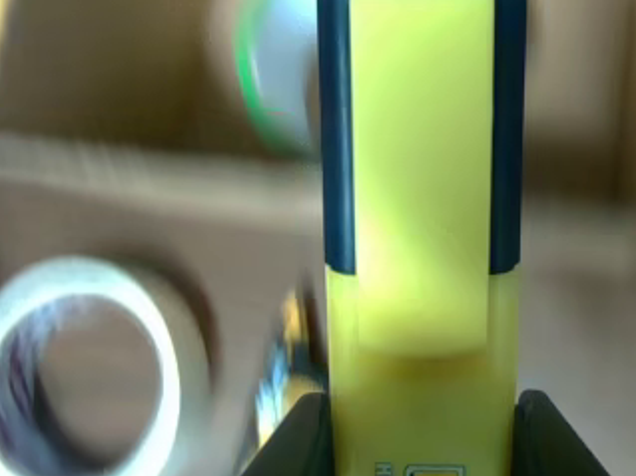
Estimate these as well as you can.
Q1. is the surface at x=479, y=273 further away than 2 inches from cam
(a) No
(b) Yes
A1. (b)

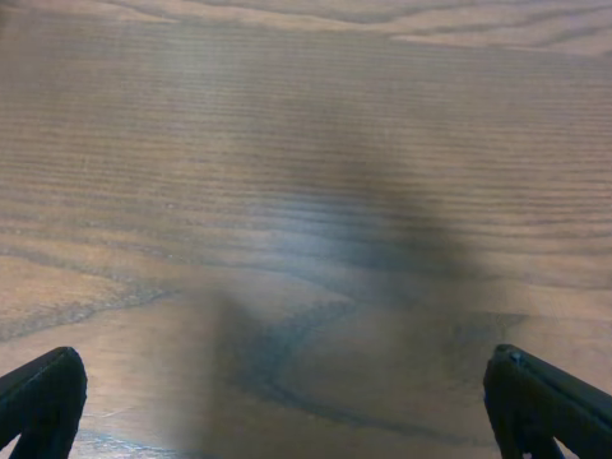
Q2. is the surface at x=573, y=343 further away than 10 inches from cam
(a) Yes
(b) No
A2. (b)

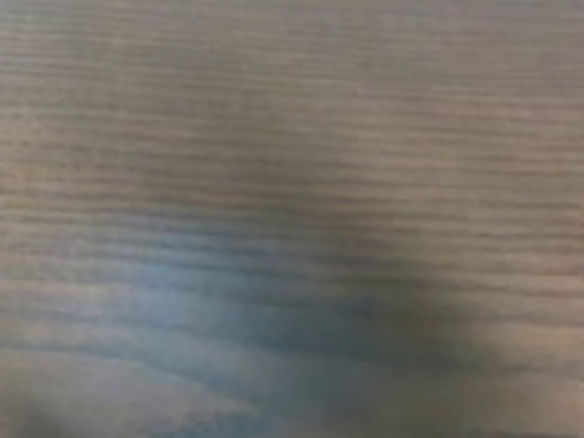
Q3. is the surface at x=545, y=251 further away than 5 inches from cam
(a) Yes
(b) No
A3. (a)

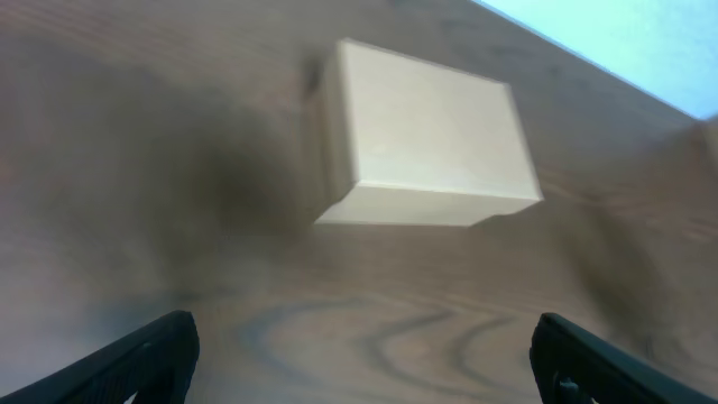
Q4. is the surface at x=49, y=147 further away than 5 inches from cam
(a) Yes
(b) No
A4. (a)

